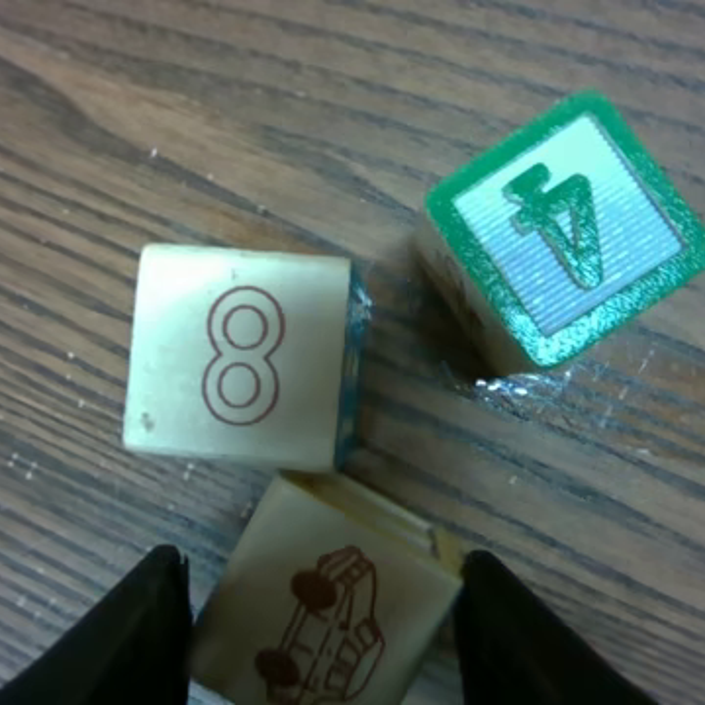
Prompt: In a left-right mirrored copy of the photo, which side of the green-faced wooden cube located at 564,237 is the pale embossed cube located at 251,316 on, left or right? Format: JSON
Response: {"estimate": "right"}

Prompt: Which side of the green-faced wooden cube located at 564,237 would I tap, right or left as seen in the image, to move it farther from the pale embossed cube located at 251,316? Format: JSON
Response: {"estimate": "left"}

